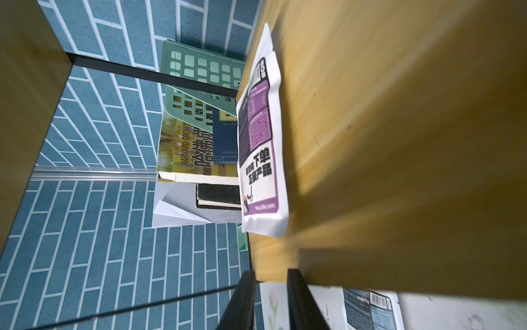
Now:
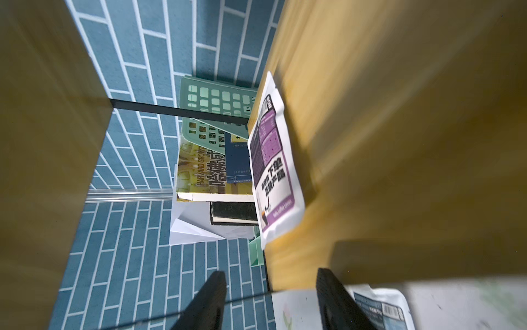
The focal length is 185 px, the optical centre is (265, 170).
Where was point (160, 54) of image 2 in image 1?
[138, 11]
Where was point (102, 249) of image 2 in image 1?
[82, 230]
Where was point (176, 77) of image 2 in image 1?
[157, 41]
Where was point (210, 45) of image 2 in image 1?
[197, 5]
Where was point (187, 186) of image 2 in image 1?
[169, 165]
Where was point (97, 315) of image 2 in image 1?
[77, 296]
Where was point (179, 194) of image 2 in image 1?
[160, 173]
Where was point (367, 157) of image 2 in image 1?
[384, 119]
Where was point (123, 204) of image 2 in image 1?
[105, 183]
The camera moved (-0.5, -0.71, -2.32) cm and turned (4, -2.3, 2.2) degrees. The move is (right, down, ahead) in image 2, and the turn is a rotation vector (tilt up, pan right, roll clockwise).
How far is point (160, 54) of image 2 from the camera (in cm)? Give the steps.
Match in image 1: (138, 11)
Lens distortion: small, but non-square pixels can throw off triangulation
Depth ≈ 33.9 cm
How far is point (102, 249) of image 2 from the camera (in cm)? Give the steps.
Match in image 1: (82, 230)
Lens distortion: small
Corrected for the turn = (82, 230) rotated by (-4, 2.3, -2.2) degrees = (94, 249)
Parallax in x = 94 - 102 = -8 px, too small to triangulate
Depth ≈ 61.0 cm
